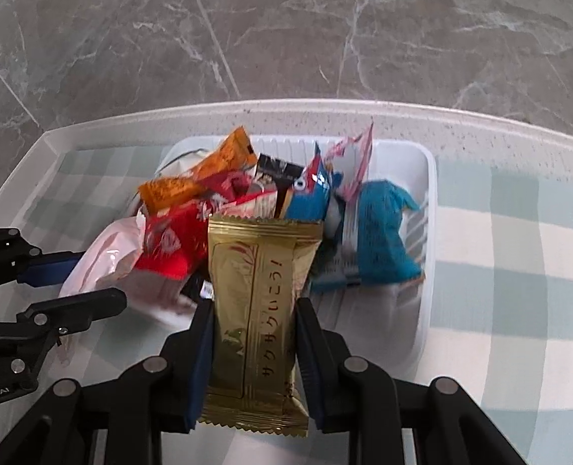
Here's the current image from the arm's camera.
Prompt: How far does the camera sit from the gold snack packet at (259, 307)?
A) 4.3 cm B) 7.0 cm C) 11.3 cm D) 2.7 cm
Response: C

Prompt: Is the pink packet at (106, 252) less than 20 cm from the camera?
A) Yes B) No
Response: A

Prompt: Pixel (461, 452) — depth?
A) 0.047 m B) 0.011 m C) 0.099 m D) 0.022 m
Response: A

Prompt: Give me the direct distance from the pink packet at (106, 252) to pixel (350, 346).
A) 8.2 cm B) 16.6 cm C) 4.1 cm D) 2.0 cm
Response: B

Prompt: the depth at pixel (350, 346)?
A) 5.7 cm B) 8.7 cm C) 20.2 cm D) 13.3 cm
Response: C

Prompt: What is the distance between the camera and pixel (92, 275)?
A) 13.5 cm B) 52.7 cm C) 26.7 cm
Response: A

